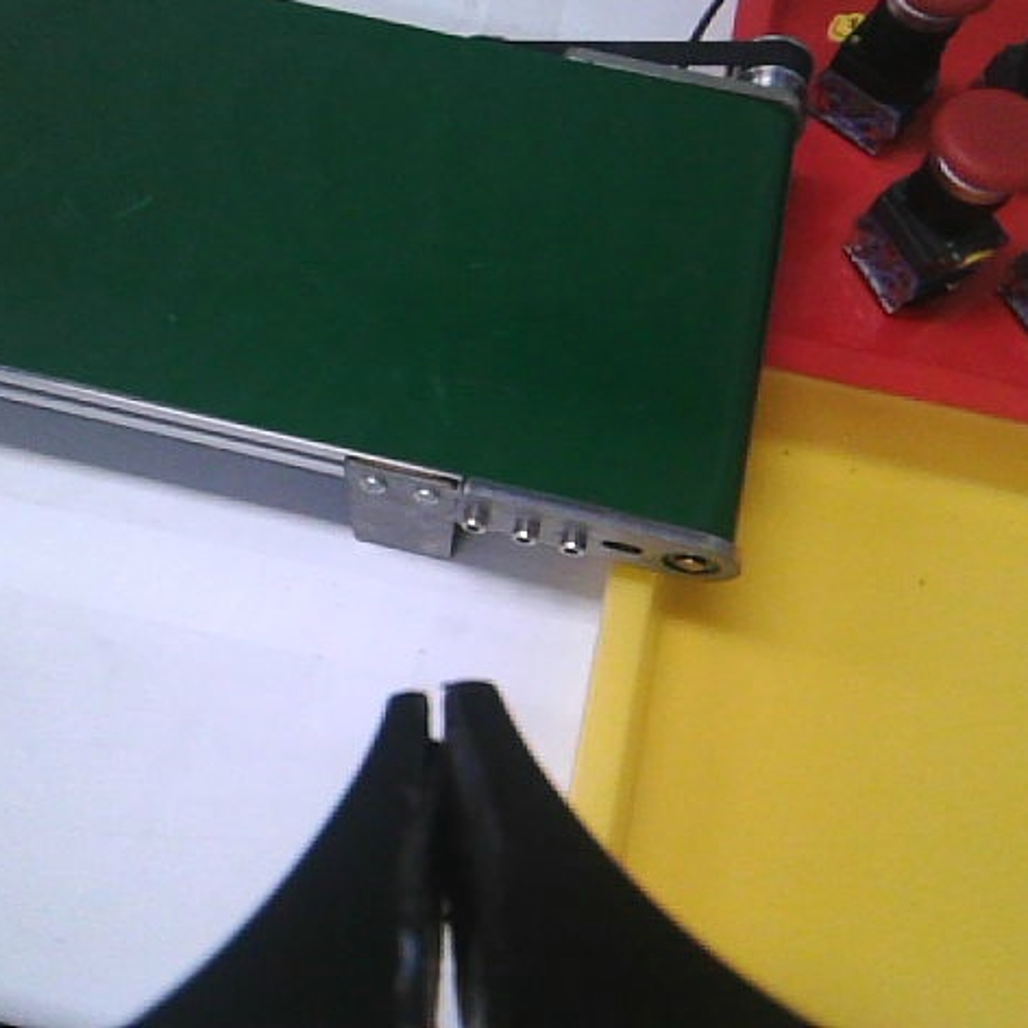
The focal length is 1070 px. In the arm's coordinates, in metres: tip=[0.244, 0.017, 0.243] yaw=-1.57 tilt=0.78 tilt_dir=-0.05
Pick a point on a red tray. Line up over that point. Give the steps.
Red tray: pixel (959, 351)
Going straight down, the gripper lands at: (426, 895)
Gap right in the picture ≈ 0.193 m
Gap up in the picture ≈ 0.179 m
Picture right, in the arm's axes = (cos(yaw), sin(yaw)) = (cos(-1.57), sin(-1.57)) = (0.001, -1.000)
Picture up, in the arm's axes = (-sin(yaw), cos(yaw)) = (1.000, 0.001)
Move = gap right × picture right + gap up × picture up = 0.193 × (0.001, -1.000) + 0.179 × (1.000, 0.001) = (0.179, -0.193) m
Target = tip + move = (0.244, 0.017) + (0.179, -0.193) = (0.423, -0.176) m
Length of the move = √(0.179² + (-0.193)²) = 0.263 m
Lined up to begin with (within 0.02 m)? 0.263 ≥ 0.02, so no
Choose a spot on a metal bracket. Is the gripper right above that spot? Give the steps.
Metal bracket: pixel (404, 506)
Going straight down, the gripper lands at: (426, 895)
Gap right in the picture ≈ -0.006 m
Gap up in the picture ≈ 0.103 m
Picture right, in the arm's axes = (cos(yaw), sin(yaw)) = (cos(-1.57), sin(-1.57)) = (0.001, -1.000)
Picture up, in the arm's axes = (-sin(yaw), cos(yaw)) = (1.000, 0.001)
Move = gap right × picture right + gap up × picture up = -0.006 × (0.001, -1.000) + 0.103 × (1.000, 0.001) = (0.103, 0.006) m
Target = tip + move = (0.244, 0.017) + (0.103, 0.006) = (0.347, 0.023) m
Length of the move = √(0.103² + 0.006²) = 0.103 m
Lined up (within 0.02 m)? 0.103 ≥ 0.02, so no
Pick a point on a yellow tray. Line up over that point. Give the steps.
Yellow tray: pixel (859, 754)
Going straight down, the gripper lands at: (426, 895)
Gap right in the picture ≈ 0.135 m
Gap up in the picture ≈ 0.039 m
Picture right, in the arm's axes = (cos(yaw), sin(yaw)) = (cos(-1.57), sin(-1.57)) = (0.001, -1.000)
Picture up, in the arm's axes = (-sin(yaw), cos(yaw)) = (1.000, 0.001)
Move = gap right × picture right + gap up × picture up = 0.135 × (0.001, -1.000) + 0.039 × (1.000, 0.001) = (0.039, -0.135) m
Target = tip + move = (0.244, 0.017) + (0.039, -0.135) = (0.283, -0.118) m
Length of the move = √(0.039² + (-0.135)²) = 0.141 m
Lined up to begin with (within 0.02 m)? 0.141 ≥ 0.02, so no
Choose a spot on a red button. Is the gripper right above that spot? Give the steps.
Red button: pixel (994, 136)
Going straight down, the gripper lands at: (426, 895)
Gap right in the picture ≈ 0.173 m
Gap up in the picture ≈ 0.208 m
Picture right, in the arm's axes = (cos(yaw), sin(yaw)) = (cos(-1.57), sin(-1.57)) = (0.001, -1.000)
Picture up, in the arm's axes = (-sin(yaw), cos(yaw)) = (1.000, 0.001)
Move = gap right × picture right + gap up × picture up = 0.173 × (0.001, -1.000) + 0.208 × (1.000, 0.001) = (0.208, -0.173) m
Target = tip + move = (0.244, 0.017) + (0.208, -0.173) = (0.452, -0.156) m
Length of the move = √(0.208² + (-0.173)²) = 0.271 m
Lined up (within 0.02 m)? 0.271 ≥ 0.02, so no
